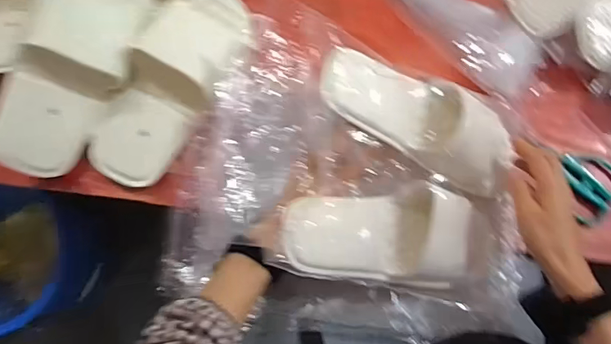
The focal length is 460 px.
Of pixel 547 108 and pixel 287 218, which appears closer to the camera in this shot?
pixel 287 218

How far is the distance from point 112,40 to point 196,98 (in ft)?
0.449

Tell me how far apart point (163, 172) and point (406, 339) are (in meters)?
0.353

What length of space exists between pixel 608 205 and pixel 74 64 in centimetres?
66.7

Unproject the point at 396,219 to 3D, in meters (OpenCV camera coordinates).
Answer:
(0.103, 0.053, 0.503)

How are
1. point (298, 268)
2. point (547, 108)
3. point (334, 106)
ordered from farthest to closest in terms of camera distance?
point (547, 108)
point (334, 106)
point (298, 268)

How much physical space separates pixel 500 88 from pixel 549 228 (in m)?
0.214

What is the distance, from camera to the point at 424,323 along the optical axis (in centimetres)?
50.6

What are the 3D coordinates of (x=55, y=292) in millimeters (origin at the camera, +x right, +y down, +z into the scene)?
(-454, 222, 856)

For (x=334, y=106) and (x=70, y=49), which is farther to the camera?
(x=70, y=49)

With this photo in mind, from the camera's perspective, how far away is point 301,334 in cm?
50.4

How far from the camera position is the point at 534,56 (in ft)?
1.846

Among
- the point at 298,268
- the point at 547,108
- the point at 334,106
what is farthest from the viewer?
the point at 547,108

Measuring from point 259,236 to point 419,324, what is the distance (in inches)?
8.31

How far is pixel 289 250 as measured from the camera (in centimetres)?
45.9

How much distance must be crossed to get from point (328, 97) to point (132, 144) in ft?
0.833

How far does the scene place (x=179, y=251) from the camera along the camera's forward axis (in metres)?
0.569

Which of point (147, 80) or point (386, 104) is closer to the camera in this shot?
point (386, 104)

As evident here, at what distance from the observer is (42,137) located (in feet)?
1.843

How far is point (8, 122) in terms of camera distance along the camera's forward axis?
547 mm

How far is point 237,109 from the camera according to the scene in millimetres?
480

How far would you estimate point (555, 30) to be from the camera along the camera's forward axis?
1.820ft

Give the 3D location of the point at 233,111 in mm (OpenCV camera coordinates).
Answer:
(-72, -60, 478)
